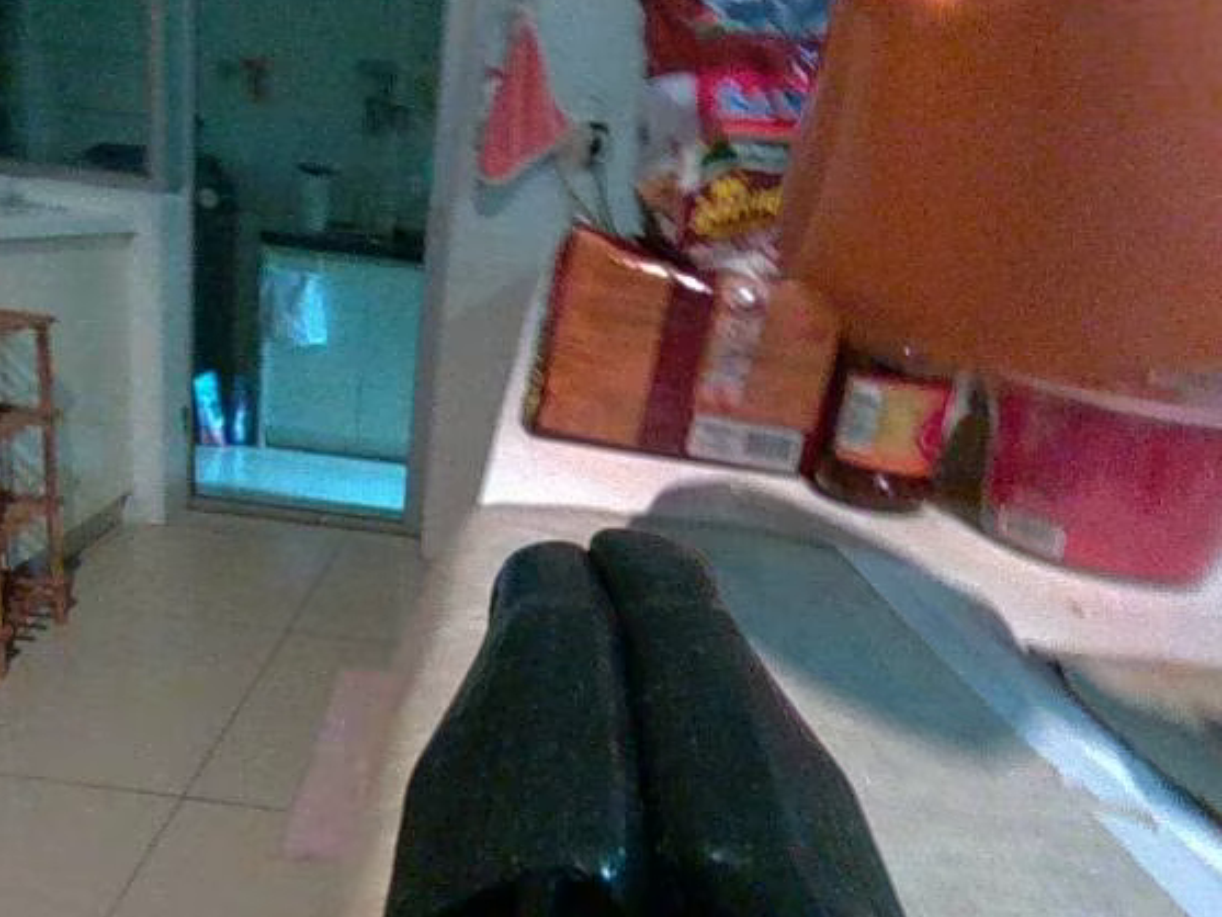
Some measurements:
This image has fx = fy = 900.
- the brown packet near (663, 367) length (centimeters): 16.2
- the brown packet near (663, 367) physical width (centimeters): 10.3
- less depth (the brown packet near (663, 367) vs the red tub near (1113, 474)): red tub
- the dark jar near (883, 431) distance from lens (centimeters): 46.8
